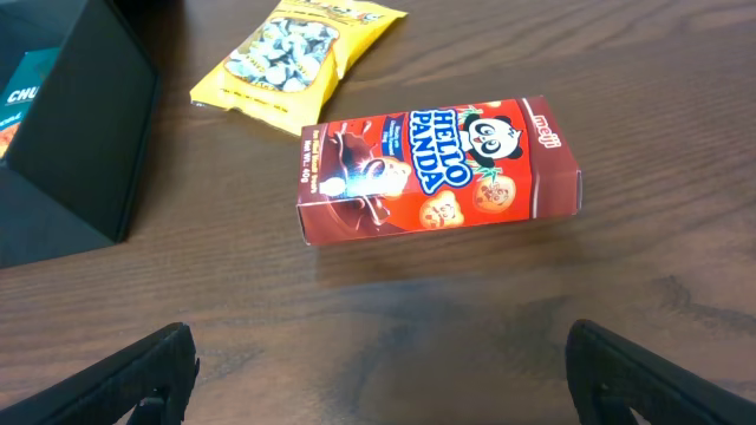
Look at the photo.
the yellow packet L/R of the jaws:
left
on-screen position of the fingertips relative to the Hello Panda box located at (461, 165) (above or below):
below
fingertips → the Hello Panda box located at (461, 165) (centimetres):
12.1
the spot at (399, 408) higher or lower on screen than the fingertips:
lower
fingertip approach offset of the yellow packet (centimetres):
22.1
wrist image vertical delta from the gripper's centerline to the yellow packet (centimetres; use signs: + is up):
4.2
